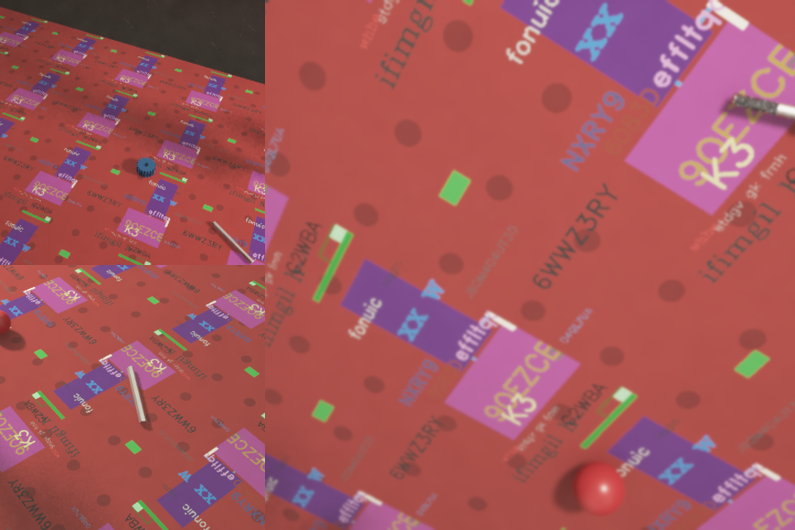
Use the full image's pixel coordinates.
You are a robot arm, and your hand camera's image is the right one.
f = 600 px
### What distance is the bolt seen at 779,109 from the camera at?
241 mm

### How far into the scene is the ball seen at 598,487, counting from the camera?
325 mm

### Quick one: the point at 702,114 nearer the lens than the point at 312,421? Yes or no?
yes

